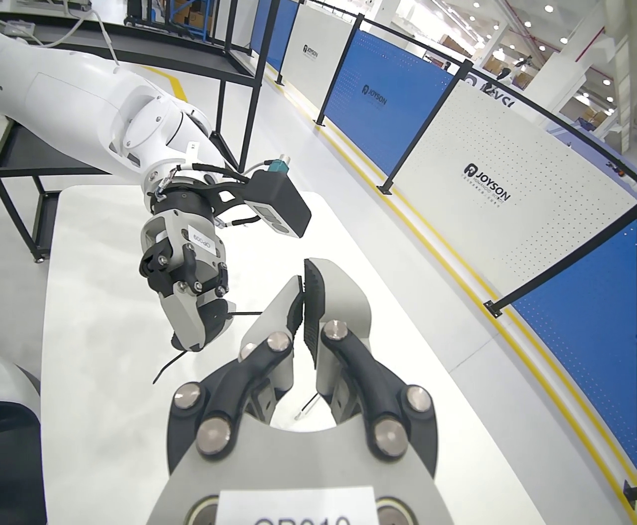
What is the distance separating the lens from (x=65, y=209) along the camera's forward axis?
1.145 feet

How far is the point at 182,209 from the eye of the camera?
20.8 cm

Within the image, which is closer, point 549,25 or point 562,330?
point 562,330

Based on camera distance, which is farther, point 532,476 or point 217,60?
point 532,476

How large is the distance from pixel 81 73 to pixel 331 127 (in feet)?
6.13

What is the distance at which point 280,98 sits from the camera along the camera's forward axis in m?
1.98

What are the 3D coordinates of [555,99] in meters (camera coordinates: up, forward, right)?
(1.830, 2.797, 2.884)

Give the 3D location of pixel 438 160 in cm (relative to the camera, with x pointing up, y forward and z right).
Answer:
(52.6, 145.5, 70.5)

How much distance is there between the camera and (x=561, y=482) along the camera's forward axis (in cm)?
89.5

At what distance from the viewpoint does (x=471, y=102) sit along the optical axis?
128.6cm

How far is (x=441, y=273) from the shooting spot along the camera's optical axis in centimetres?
141.3

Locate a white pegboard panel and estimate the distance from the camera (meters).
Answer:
(517,164), 1.200 meters

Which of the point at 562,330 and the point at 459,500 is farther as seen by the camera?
the point at 562,330

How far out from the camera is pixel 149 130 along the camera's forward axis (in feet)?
0.81

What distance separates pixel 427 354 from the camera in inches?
17.65

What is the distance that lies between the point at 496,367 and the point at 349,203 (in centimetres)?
113.2

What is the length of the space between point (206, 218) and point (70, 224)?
0.29m

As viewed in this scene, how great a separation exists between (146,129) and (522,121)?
156.6 cm
